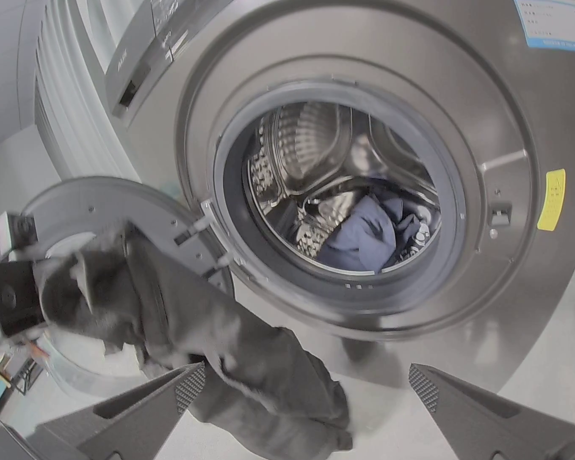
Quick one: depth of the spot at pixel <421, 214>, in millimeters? 481 mm, roughly.
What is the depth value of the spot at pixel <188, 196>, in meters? 0.365 m or so.
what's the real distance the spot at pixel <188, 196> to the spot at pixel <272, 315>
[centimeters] About 29.6 cm.
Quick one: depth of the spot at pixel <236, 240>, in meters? It's about 0.366 m away.
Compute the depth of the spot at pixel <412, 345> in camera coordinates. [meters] 0.291 m or so.
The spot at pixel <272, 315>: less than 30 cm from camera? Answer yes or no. no
